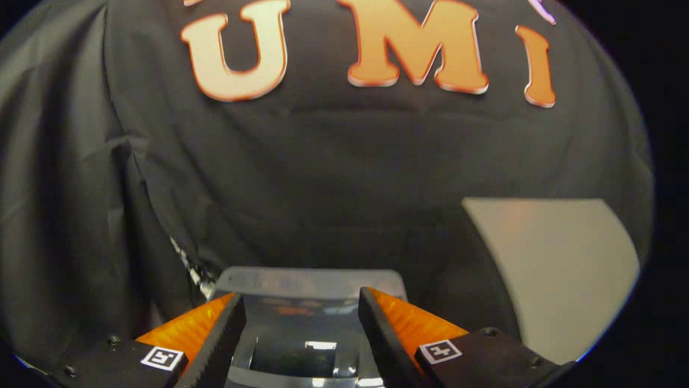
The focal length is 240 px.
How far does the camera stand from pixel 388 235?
76.9cm

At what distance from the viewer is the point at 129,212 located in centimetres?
50.6

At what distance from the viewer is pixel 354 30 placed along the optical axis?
0.44 meters

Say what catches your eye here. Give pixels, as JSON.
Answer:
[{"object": "pale panel", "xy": [551, 265]}, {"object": "washing machine", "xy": [304, 362]}]

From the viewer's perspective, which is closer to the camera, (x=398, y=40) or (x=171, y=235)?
(x=398, y=40)

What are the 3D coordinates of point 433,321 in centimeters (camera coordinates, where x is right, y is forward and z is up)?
(5.0, 10.2, -7.4)

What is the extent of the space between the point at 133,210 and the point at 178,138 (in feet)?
0.99

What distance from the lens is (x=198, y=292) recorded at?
88.2 cm

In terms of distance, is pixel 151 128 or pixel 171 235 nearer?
pixel 151 128

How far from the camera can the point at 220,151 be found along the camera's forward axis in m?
0.62

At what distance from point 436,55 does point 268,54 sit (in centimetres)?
41.4

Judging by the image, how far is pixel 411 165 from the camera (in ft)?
2.10

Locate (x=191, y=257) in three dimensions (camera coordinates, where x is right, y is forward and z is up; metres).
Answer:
(-0.578, 0.762, -0.288)

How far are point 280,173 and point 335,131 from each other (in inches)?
8.24

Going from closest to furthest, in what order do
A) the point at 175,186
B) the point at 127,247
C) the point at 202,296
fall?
the point at 127,247 < the point at 175,186 < the point at 202,296

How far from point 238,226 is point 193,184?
23.3 cm

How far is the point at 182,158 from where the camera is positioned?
62.4 centimetres

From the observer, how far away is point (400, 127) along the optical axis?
0.58 metres
